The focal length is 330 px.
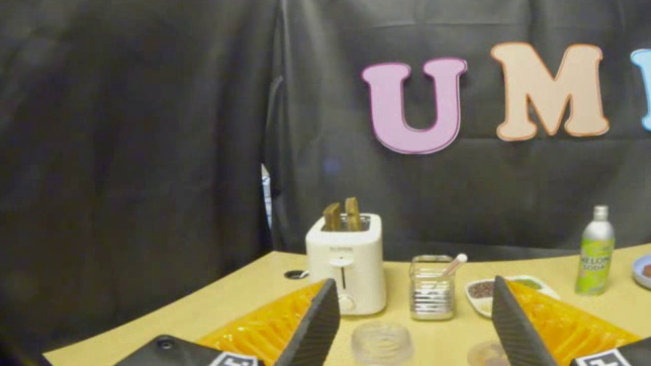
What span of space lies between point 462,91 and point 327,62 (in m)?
0.430

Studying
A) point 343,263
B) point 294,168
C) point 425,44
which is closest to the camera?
point 343,263

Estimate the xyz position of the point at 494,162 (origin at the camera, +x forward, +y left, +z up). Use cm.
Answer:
(80.3, -45.0, 6.0)

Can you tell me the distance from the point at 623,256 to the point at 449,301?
479mm

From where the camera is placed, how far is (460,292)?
0.555 metres

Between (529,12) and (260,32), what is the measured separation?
0.831 m

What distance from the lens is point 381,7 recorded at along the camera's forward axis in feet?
2.957

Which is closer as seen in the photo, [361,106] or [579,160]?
[579,160]

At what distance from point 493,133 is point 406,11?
20.24 inches

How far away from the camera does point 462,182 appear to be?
844 mm

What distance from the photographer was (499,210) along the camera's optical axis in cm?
80.9

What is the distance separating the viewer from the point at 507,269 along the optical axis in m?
0.618

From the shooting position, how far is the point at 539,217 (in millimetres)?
764

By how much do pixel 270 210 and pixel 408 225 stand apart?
436 mm

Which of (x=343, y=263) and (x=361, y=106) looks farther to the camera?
(x=361, y=106)

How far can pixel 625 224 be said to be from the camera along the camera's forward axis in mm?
648

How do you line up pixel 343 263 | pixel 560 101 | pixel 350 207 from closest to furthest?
pixel 343 263, pixel 350 207, pixel 560 101

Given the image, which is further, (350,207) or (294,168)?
(294,168)

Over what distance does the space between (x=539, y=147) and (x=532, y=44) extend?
35.3 centimetres

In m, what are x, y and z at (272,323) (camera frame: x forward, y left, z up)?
(0.116, 0.024, -0.060)

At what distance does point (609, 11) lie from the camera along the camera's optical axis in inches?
23.89

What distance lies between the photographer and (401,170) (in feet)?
2.991

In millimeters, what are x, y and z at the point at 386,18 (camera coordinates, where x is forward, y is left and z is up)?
(897, -158, 580)
